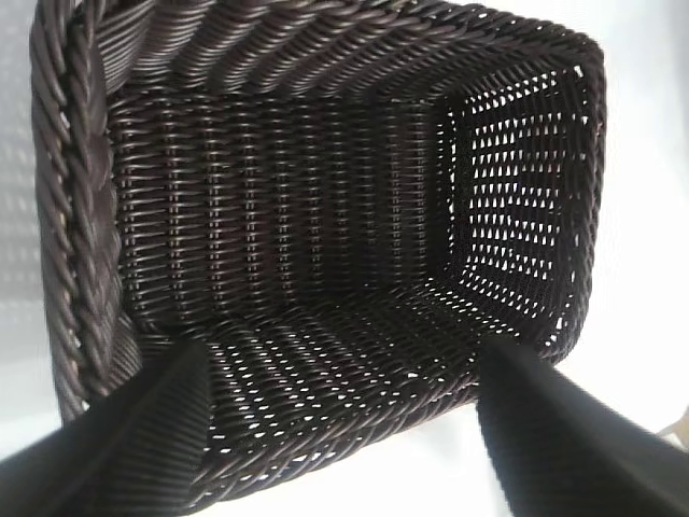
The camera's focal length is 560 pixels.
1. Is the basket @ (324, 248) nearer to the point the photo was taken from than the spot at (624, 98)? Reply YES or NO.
YES
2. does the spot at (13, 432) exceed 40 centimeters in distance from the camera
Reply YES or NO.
NO
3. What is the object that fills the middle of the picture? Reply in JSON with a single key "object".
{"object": "wicker basket"}
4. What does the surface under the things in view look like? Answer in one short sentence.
It is a plain white or very pale surface.
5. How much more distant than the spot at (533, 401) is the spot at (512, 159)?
24.0 centimeters
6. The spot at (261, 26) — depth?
21.5 centimeters
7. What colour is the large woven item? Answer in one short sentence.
It is dark brown.
